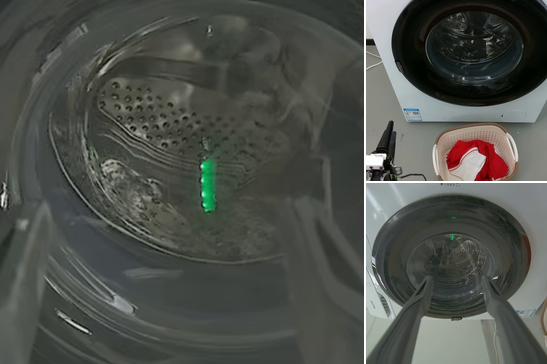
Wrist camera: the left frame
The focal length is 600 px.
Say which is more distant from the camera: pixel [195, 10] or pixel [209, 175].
pixel [209, 175]
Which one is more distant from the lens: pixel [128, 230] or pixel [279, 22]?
pixel [128, 230]
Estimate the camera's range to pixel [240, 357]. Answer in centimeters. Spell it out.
fifty-two centimetres
